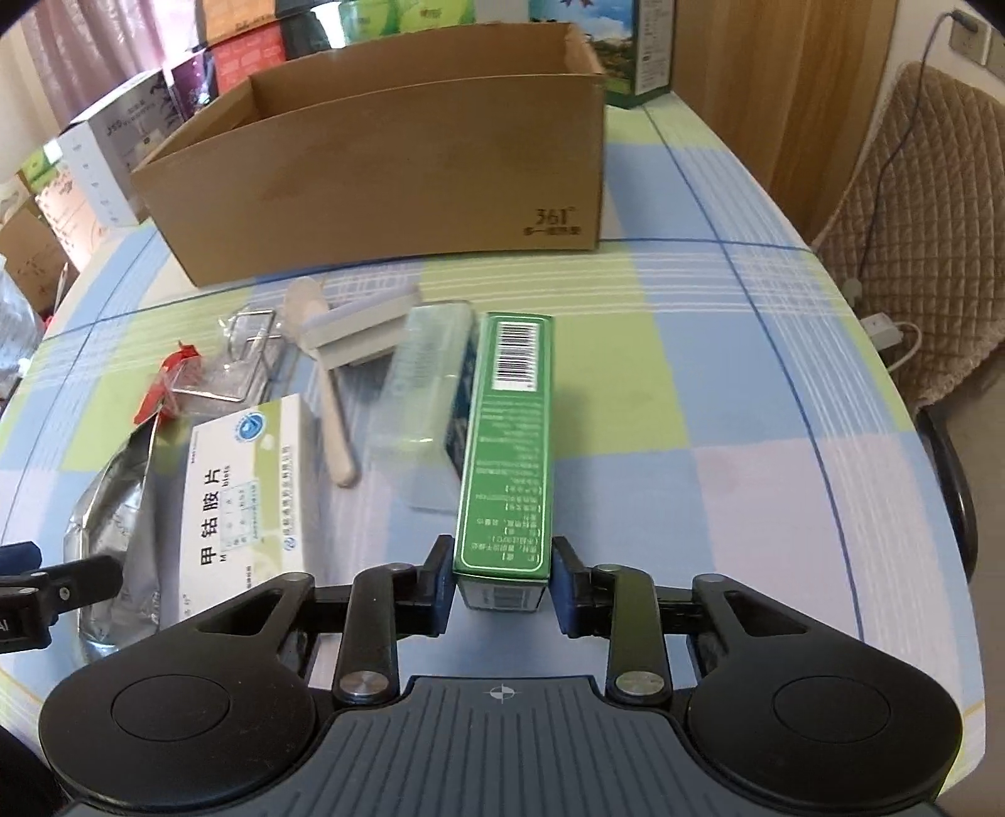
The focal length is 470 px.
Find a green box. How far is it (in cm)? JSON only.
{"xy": [504, 517], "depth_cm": 12.8}
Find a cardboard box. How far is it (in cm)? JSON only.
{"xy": [462, 137], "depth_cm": 23.2}
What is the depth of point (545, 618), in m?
0.185
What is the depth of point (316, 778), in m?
0.038
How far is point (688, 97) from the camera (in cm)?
56.8
